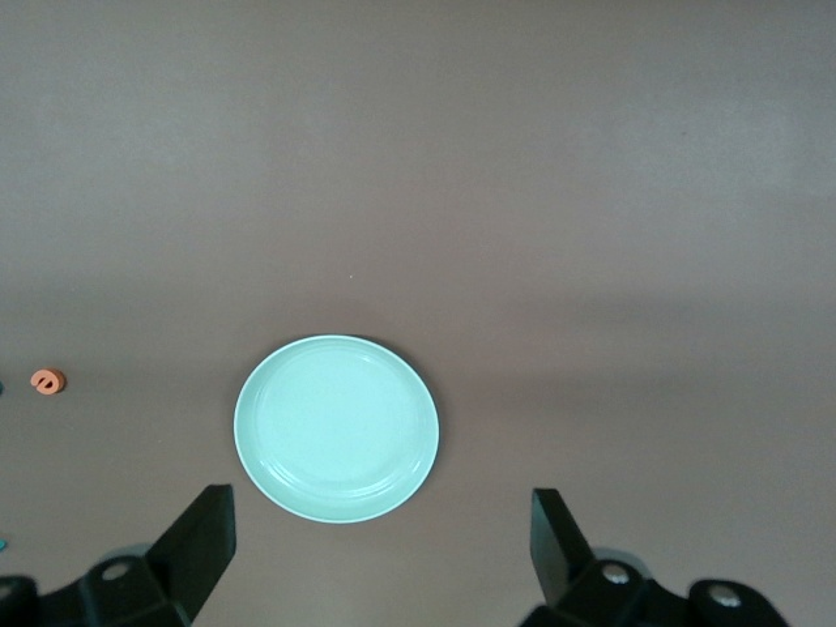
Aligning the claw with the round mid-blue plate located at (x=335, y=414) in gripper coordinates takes 72mm left and 79mm down.
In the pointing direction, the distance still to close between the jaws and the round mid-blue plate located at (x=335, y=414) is 336mm.
